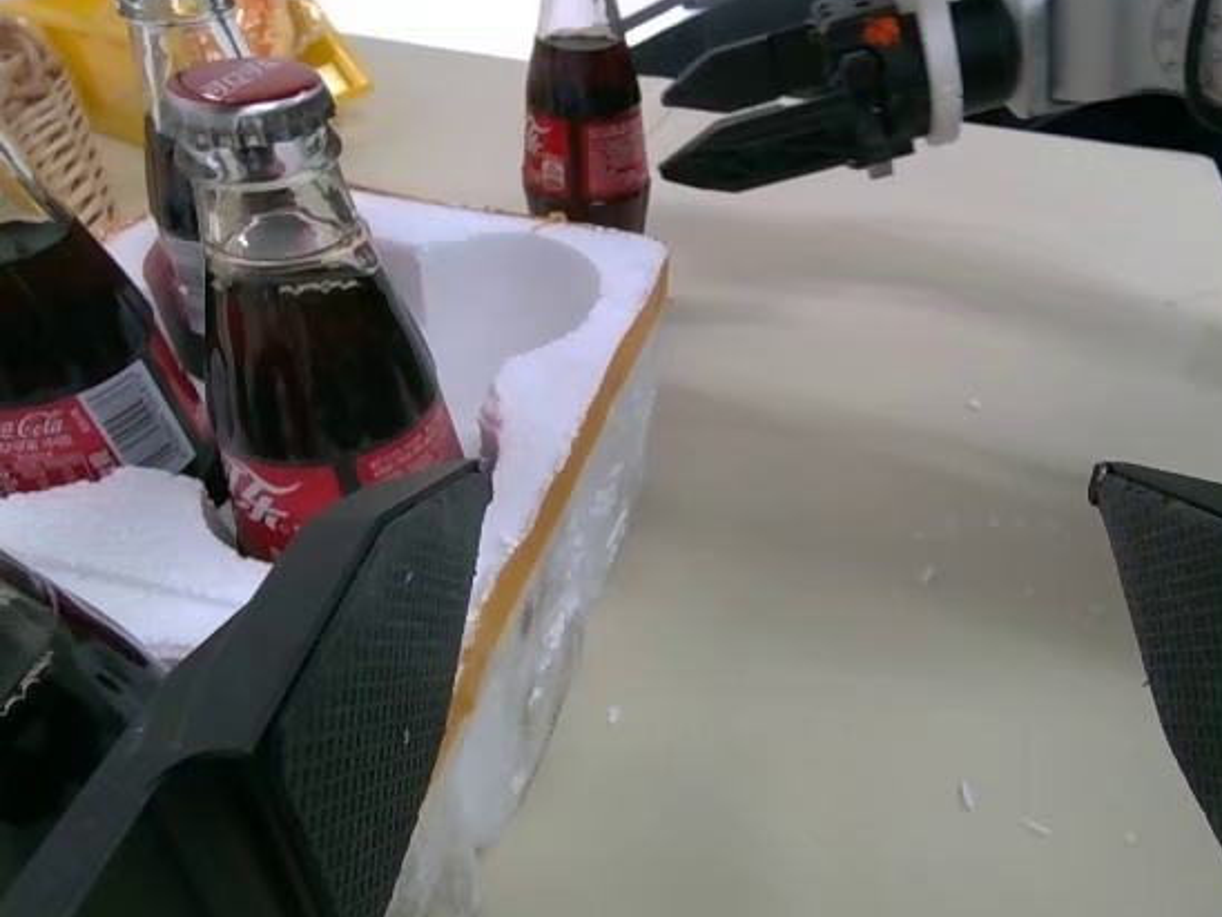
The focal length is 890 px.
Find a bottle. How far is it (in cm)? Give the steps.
Position in the image: (587, 161)
Edges: (530, 66), (635, 71)
Span in pixels = √((635 - 530)² + (71 - 66)²) = 105 px
Physical span ≈ 4.3 cm
Distance = focal length · physical span / span in pixels = 890 · 4.3 / 105 = 36.4 cm
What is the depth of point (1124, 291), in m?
0.48
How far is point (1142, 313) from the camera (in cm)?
46.3
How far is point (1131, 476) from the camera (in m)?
0.09
